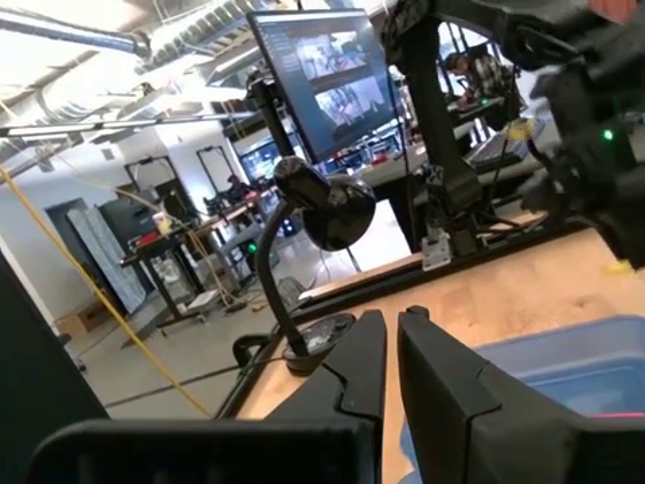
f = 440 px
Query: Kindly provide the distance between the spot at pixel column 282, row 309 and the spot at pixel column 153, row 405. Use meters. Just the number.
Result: 2.70
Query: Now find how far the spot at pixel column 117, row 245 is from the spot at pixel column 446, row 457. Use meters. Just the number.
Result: 5.21
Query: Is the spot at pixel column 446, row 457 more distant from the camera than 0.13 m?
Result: Nope.
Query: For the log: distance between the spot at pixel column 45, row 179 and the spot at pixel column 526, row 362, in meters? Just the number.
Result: 5.49
